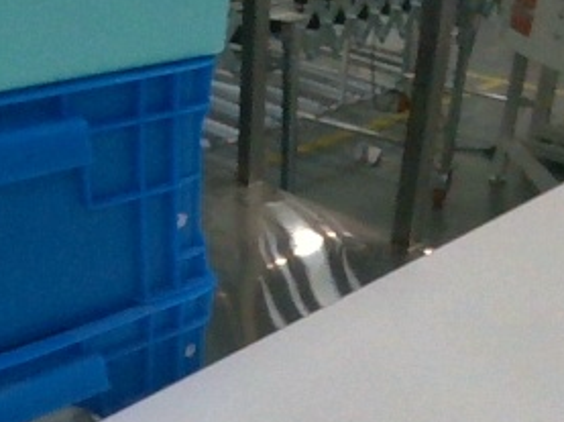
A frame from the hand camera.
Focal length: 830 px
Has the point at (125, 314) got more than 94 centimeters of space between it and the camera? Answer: No.
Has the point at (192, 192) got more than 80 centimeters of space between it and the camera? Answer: No.
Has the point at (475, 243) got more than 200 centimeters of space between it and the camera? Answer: No.
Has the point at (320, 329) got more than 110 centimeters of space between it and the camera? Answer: No.
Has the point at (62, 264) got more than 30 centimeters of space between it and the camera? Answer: Yes.
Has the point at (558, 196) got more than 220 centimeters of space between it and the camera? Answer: No.
